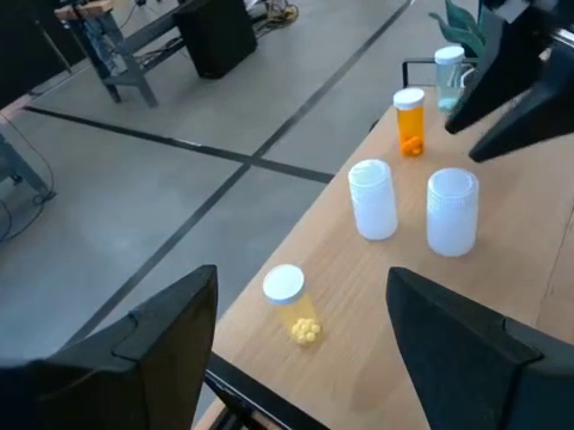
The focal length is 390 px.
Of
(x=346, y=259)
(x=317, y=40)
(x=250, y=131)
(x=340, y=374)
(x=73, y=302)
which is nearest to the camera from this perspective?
(x=340, y=374)

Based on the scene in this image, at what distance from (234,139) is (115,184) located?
85.9 centimetres

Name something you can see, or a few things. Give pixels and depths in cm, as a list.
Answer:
- orange bottle [409, 122]: 36.6 cm
- yellow-pill bottle [291, 303]: 23.7 cm

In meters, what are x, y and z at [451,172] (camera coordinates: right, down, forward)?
(0.113, -0.029, 0.270)

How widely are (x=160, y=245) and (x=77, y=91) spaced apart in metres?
3.158

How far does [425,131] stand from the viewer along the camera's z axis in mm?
408

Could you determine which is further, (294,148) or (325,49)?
(325,49)

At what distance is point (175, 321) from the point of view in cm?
7.1

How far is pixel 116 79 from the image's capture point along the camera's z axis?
3.363m

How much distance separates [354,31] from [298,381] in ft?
11.809

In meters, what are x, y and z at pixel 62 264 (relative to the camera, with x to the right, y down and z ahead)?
(-1.242, 0.275, 2.092)

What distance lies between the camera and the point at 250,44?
11.463 ft

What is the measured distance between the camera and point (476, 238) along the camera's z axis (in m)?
0.299

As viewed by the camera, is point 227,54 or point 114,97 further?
point 114,97

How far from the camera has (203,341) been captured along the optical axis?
88mm

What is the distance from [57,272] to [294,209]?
1336 mm

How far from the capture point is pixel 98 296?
6.032 ft

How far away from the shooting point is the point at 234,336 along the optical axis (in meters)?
0.291
